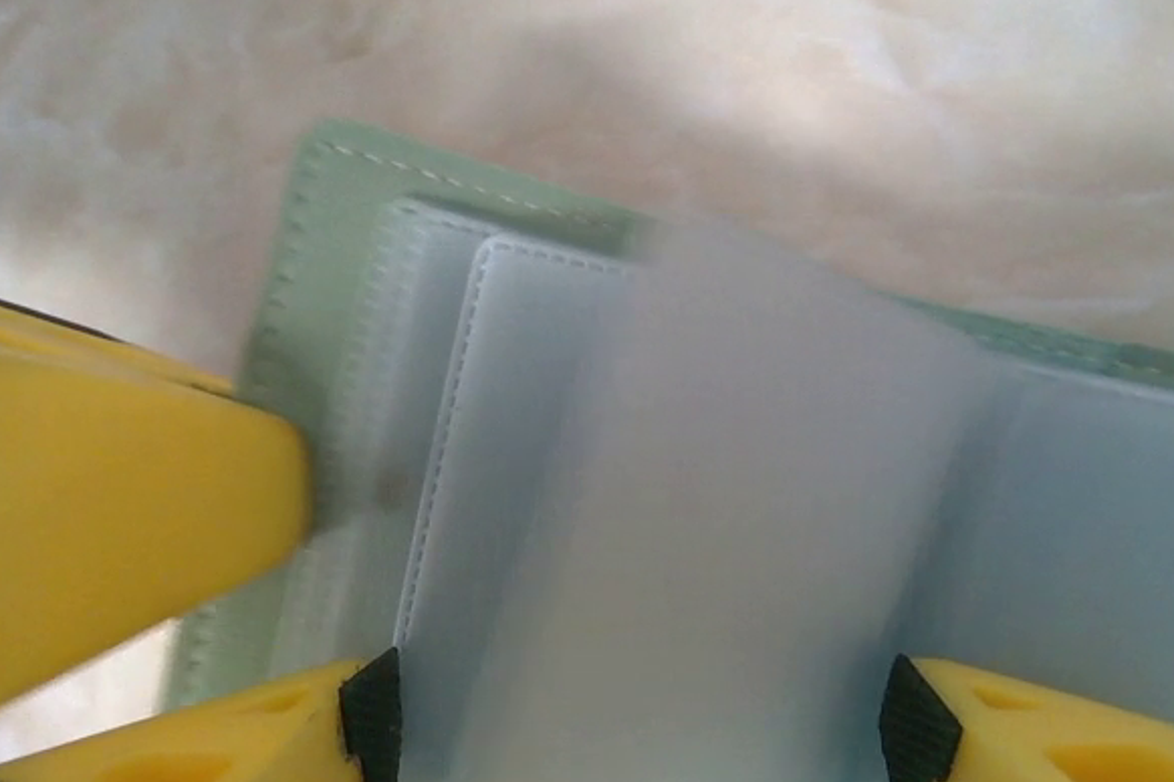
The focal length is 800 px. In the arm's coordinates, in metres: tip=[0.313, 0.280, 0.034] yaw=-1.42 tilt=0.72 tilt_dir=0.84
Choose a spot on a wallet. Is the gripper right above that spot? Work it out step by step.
Wallet: pixel (656, 476)
Where the gripper would land: (646, 696)
Error right in the picture ≈ 0.003 m
Error up in the picture ≈ 0.026 m
Picture right, in the arm's axes = (cos(yaw), sin(yaw)) = (cos(-1.42), sin(-1.42)) = (0.150, -0.989)
Picture up, in the arm's axes = (-sin(yaw), cos(yaw)) = (0.989, 0.150)
Move = error right × picture right + error up × picture up = 0.003 × (0.150, -0.989) + 0.026 × (0.989, 0.150) = (0.026, 0.001) m
Goal = tip + move = (0.313, 0.280) + (0.026, 0.001) = (0.339, 0.281) m
Length of the move = √(0.026² + 0.001²) = 0.026 m
Lined up (within 0.02 m)? 0.026 ≥ 0.02, so no
